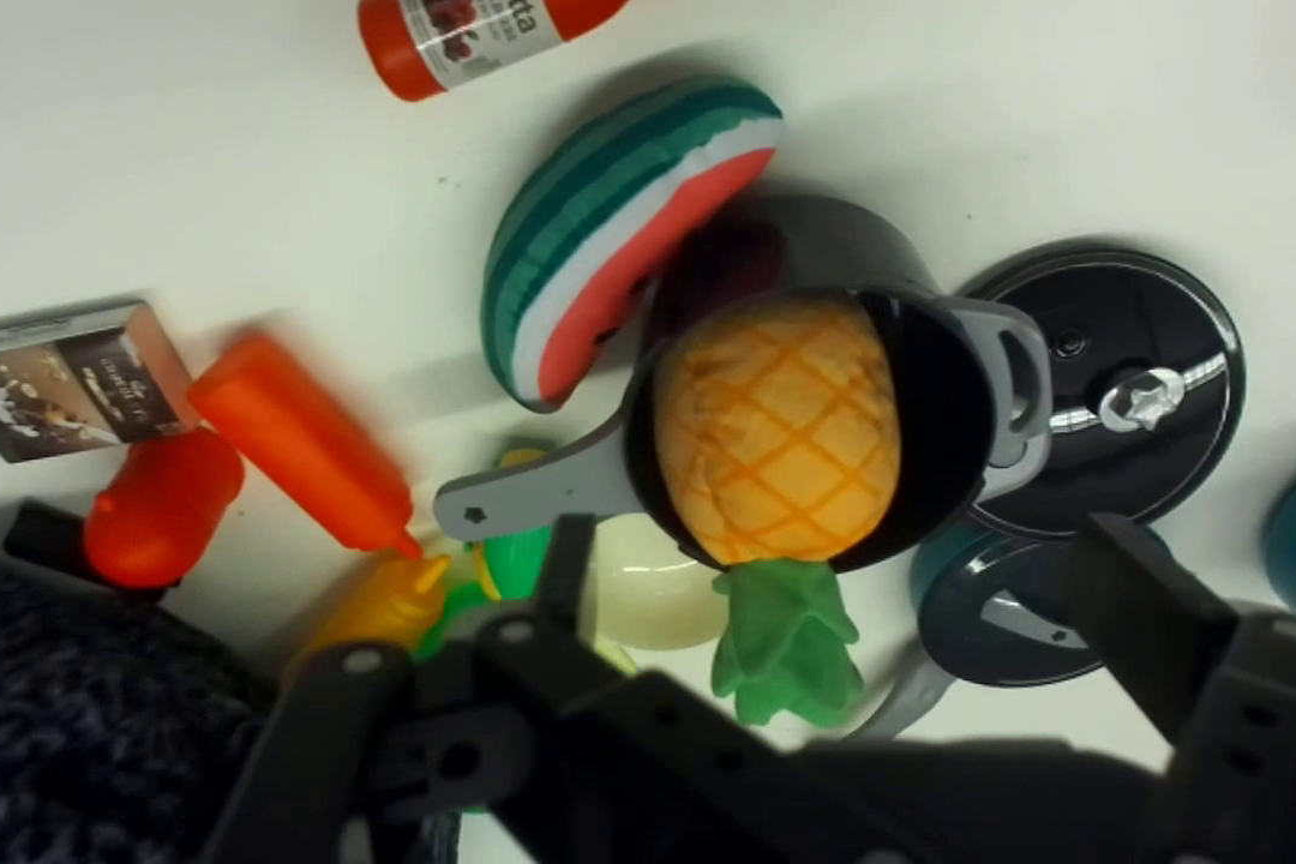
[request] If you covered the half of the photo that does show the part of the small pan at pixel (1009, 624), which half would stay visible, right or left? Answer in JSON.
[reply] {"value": "left"}
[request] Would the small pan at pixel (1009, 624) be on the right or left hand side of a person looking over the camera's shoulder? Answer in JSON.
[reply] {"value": "right"}
